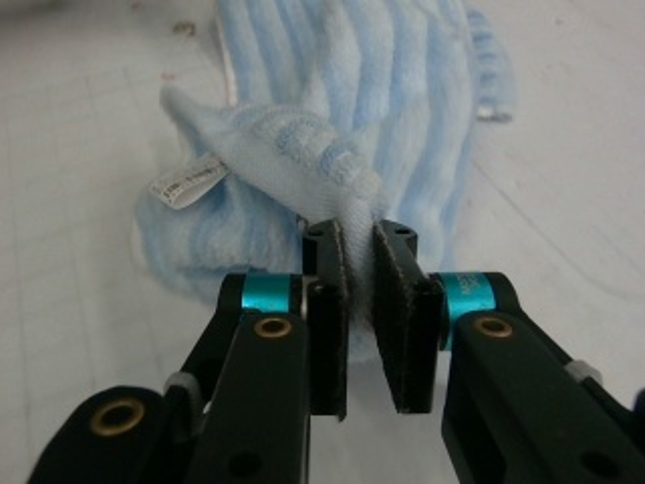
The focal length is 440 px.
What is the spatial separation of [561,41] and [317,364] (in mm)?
317

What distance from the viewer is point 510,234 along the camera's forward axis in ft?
0.670

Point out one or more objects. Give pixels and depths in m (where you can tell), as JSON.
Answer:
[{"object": "towel", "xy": [327, 168], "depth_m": 0.143}, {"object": "white label", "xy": [186, 180]}]

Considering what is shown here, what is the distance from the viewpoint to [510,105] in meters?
0.259

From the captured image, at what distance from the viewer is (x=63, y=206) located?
20.7 cm

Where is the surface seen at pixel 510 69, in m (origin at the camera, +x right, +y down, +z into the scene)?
(0.119, -0.110, 0.280)

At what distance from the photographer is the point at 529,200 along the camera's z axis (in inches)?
8.52

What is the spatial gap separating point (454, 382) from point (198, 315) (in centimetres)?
12.6

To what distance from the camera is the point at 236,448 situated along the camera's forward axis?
4.7 centimetres

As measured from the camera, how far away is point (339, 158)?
144 mm

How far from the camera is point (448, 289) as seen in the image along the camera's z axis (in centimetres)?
8.3

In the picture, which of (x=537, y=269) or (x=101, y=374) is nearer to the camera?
(x=101, y=374)

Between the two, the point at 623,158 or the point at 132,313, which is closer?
the point at 132,313

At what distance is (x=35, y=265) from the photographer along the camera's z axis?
0.616 feet

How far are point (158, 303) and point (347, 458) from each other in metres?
0.095

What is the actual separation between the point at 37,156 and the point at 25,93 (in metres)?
0.061

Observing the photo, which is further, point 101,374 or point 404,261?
point 101,374

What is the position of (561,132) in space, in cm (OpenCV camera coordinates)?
(13.3, -6.1, 24.7)
